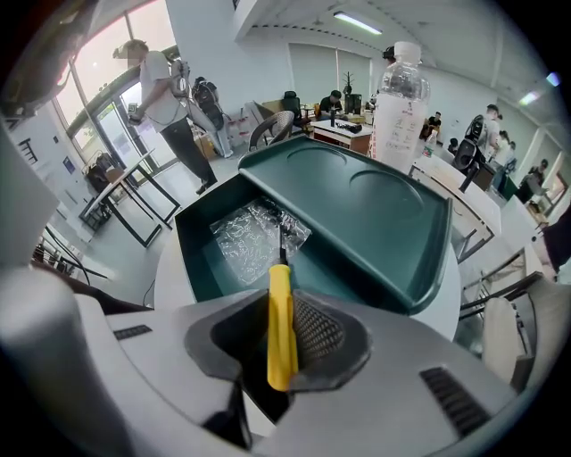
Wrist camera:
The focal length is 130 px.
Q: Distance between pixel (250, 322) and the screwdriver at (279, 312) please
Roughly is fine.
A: Straight line: 21 millimeters.
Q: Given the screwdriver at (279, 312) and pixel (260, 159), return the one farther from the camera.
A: Pixel (260, 159) is farther.
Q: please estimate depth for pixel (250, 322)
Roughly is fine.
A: About 74 millimeters from the camera.
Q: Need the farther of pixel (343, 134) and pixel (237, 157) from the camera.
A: I think pixel (237, 157).
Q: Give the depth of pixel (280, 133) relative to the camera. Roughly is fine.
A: Estimated at 794 millimeters.
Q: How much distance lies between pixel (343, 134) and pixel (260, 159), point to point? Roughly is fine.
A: 1253 millimeters or so.
